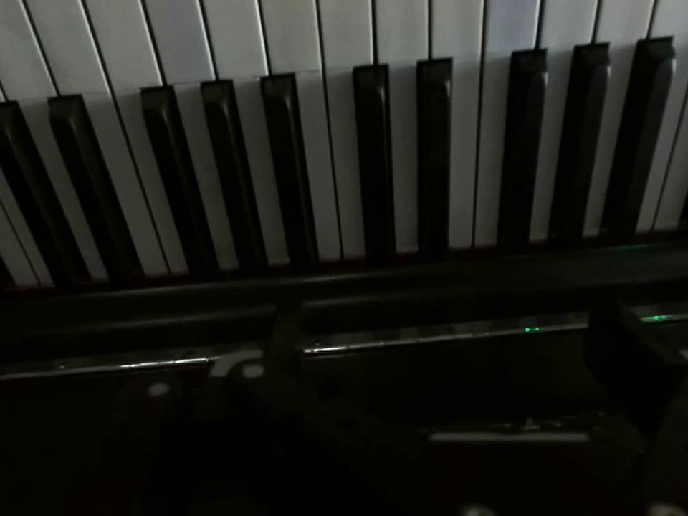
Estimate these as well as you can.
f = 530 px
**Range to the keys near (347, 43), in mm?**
The camera is 224 millimeters from the keys near (347, 43).

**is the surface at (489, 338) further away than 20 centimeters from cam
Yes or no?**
Yes

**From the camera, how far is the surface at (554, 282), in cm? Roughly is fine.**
27 centimeters or so.

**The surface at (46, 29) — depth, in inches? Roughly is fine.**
9 inches or so.

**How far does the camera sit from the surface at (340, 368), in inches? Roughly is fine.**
Somewhere near 11 inches.

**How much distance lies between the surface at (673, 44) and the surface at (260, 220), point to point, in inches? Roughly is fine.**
The distance is about 8 inches.

